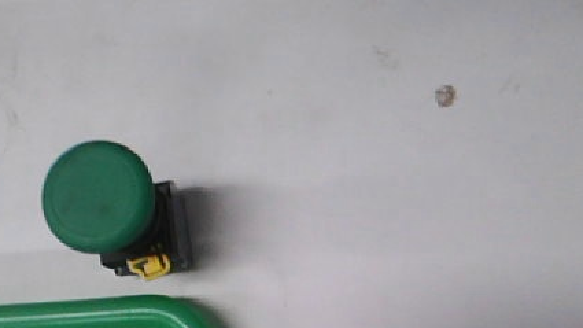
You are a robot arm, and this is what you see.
[INFO] estimated depth of the green button at 98,191: 9 inches
